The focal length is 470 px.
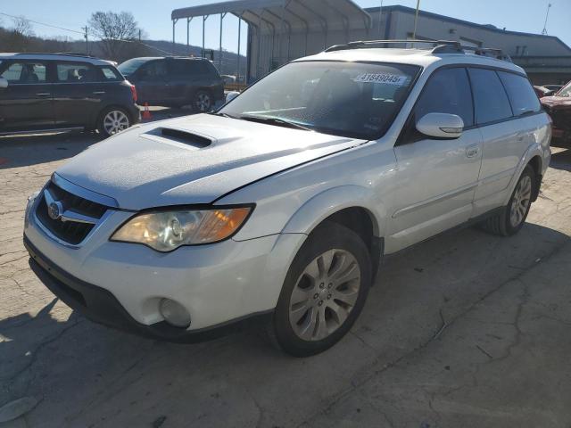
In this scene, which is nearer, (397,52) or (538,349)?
(538,349)

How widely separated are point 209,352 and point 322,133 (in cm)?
152

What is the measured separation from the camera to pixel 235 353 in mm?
2730

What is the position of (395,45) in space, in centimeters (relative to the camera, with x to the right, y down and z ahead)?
(110, -168, 464)

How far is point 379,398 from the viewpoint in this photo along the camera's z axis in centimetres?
242

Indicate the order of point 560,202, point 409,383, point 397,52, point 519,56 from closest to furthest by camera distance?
point 409,383 → point 397,52 → point 560,202 → point 519,56

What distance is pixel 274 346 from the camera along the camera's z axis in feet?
8.41

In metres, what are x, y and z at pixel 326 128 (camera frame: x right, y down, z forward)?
(0.27, -0.56, 3.07)

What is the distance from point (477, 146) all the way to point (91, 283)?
2.96 meters

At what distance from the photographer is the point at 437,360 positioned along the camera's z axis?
2.76m

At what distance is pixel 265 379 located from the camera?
2.53 m

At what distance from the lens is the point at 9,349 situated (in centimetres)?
266

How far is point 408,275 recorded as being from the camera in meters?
3.87

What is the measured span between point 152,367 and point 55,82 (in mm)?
7676

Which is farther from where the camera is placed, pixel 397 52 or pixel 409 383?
pixel 397 52

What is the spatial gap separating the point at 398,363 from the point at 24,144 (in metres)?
8.37

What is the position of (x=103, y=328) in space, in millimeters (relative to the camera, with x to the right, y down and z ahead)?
(-1133, 715, 2910)

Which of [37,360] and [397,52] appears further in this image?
[397,52]

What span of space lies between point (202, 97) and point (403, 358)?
13008 millimetres

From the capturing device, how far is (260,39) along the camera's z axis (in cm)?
3055

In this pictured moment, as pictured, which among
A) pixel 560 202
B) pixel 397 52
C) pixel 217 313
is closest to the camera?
pixel 217 313

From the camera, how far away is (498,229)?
189 inches

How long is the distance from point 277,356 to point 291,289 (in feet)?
1.81
